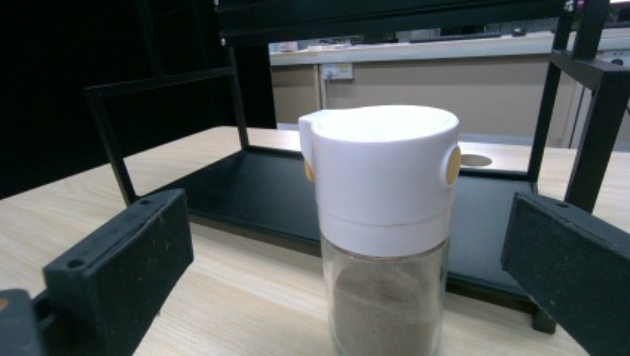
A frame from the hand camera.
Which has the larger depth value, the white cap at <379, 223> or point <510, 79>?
Point <510, 79> is the more distant one.
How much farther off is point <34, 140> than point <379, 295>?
93.5 cm more distance.
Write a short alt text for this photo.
A white-topped seasoning jar stands on a wooden table between two black gripper fingers, in front of a black metal rack.
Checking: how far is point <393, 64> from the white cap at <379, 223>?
175.2 cm
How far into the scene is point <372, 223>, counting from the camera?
Somewhere near 12.7 cm.
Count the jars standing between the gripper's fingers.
There is one jar.
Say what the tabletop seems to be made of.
It seems to be made of light-coloured wood or a wood-effect laminate.
